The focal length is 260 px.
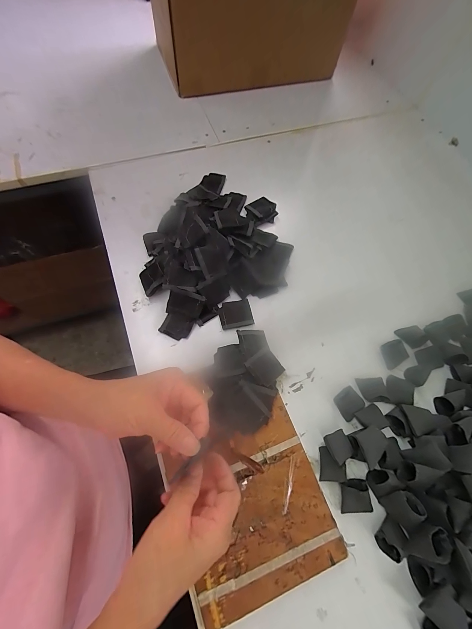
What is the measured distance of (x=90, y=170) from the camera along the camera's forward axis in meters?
0.57

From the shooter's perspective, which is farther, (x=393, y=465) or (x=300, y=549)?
(x=393, y=465)

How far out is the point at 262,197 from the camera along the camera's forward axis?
21.76 inches

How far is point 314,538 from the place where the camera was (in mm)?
317

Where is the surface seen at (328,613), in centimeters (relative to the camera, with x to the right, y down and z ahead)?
(10.6, 34.1, 30.0)

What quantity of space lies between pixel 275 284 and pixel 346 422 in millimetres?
242

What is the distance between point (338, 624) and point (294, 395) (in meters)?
0.25

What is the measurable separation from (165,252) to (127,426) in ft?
1.03

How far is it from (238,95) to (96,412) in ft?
2.93

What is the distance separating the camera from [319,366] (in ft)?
1.35

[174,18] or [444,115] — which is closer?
[174,18]

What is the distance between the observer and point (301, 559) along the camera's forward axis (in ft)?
1.01

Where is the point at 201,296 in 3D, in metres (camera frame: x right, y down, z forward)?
(-0.054, -0.028, 0.413)

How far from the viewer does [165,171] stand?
57.7 centimetres

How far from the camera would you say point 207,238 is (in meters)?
0.42

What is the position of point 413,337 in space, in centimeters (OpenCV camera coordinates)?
(29.9, 4.0, 44.1)

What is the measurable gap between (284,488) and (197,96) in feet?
3.05

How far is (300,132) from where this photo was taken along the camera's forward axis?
0.66m

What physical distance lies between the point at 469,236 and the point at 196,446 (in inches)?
26.42

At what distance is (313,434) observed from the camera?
37.4 cm

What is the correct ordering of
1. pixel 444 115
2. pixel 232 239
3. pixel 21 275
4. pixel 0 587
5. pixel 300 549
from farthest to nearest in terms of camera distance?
1. pixel 21 275
2. pixel 444 115
3. pixel 232 239
4. pixel 300 549
5. pixel 0 587

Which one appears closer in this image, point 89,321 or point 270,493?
point 270,493

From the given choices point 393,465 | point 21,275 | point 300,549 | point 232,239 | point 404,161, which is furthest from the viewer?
point 21,275
